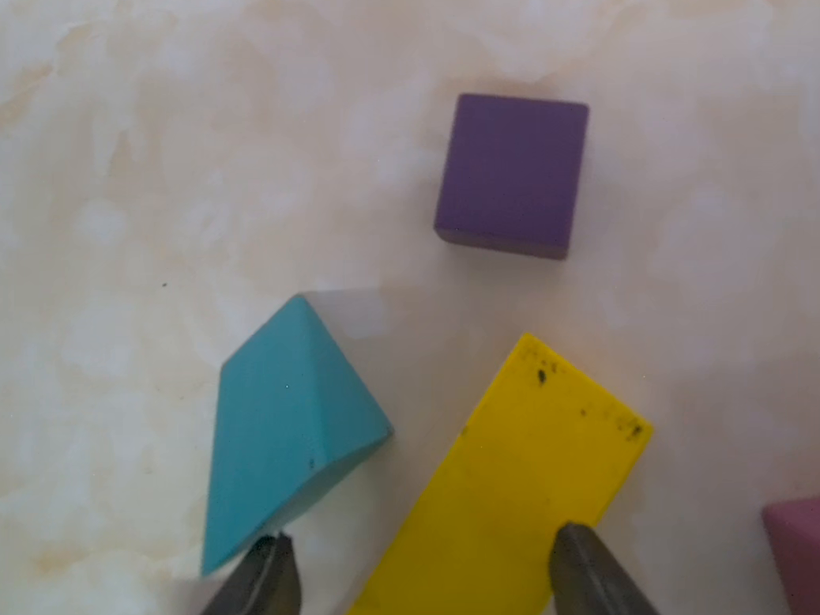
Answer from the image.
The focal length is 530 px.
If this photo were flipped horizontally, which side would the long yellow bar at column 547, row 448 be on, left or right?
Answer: left
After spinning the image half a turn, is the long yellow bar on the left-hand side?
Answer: yes
